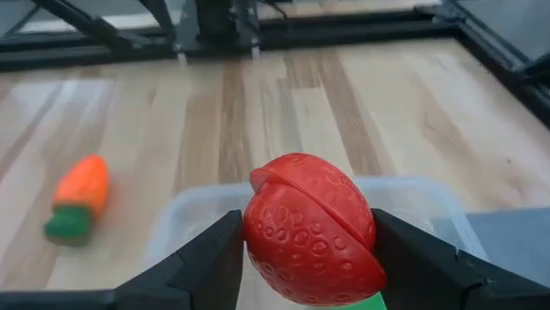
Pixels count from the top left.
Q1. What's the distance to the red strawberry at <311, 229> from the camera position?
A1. Maybe 85 millimetres.

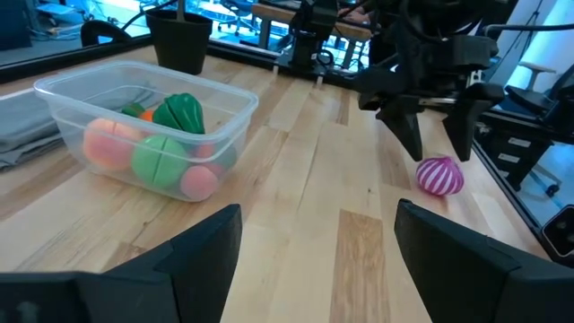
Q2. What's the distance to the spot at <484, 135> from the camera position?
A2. Maybe 681 millimetres.

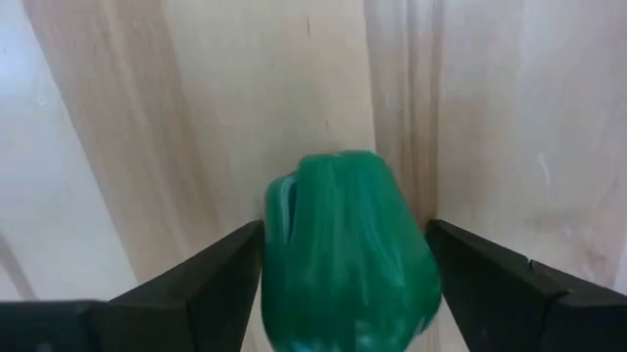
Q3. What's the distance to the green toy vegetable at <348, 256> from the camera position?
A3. Maybe 81 millimetres.

